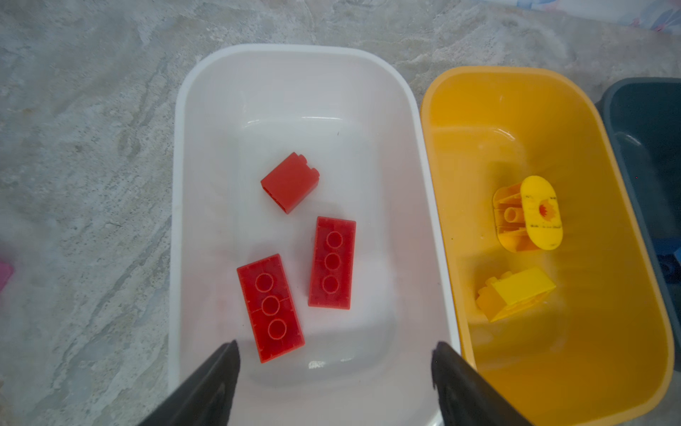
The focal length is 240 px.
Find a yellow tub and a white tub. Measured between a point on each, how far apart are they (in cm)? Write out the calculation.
Yellow tub: pixel (578, 358), depth ≈ 20.2 cm
White tub: pixel (270, 101), depth ≈ 20.6 cm
Gap across the image ≈ 33.3 cm
Depth gap = 20.6 - 20.2 = 0.4 cm
Straight-line distance = √(gap across the image² + depth gap²) = √(33.3² + 0.4²) = 33.3 cm
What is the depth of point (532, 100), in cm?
22.0
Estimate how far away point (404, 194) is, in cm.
18.9
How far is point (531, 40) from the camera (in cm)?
30.1
